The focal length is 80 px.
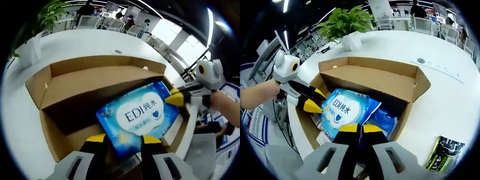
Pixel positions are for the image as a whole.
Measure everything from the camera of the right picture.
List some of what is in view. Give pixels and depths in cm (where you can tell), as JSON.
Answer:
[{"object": "dark green packet", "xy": [444, 152]}, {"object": "open shoe box", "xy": [405, 73], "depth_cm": 21.7}]

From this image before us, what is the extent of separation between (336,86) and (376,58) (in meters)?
0.17

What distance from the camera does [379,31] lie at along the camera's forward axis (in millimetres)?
700

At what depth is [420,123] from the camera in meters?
0.13

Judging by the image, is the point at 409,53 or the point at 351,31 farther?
the point at 351,31

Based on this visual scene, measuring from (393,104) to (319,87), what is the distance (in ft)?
0.85

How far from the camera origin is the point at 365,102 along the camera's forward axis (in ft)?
0.46

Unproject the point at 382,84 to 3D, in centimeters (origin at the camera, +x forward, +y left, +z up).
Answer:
(15.3, -4.3, 0.9)

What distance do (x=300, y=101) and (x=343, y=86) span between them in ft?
0.39

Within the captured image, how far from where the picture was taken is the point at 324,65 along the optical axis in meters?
0.27

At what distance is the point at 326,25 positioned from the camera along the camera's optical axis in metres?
0.35

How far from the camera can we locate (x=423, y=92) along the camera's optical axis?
3.22 inches

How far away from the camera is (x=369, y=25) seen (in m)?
0.43

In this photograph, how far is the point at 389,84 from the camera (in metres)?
0.15

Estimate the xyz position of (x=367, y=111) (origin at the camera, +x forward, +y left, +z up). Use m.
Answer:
(0.123, -0.012, -0.036)

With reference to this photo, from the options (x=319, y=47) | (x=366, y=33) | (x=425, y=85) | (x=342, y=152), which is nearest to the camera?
(x=342, y=152)

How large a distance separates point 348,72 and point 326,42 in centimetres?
564.6

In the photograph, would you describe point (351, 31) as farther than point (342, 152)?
Yes
